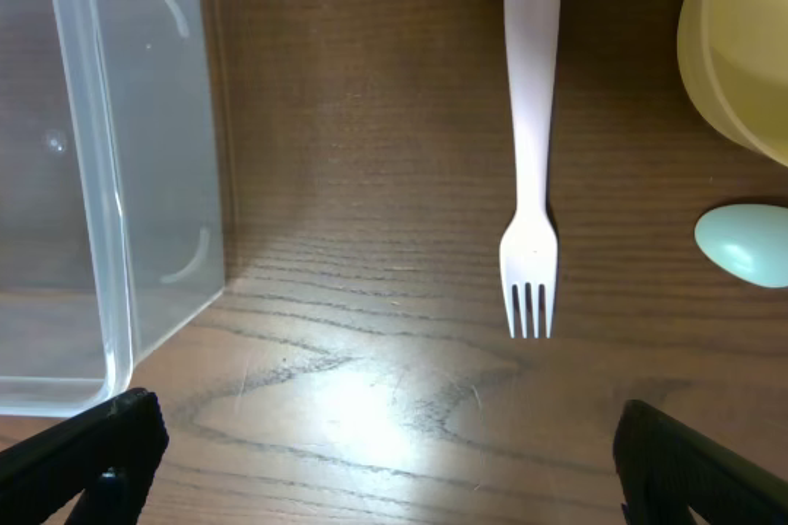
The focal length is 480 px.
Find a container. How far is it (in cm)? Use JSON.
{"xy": [73, 267], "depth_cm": 25.4}
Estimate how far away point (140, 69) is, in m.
0.23
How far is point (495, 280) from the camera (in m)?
0.22
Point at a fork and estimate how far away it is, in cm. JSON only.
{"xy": [527, 242], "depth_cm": 21.3}
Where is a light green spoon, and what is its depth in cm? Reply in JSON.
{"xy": [763, 241], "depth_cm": 19.6}
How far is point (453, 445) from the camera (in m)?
0.25
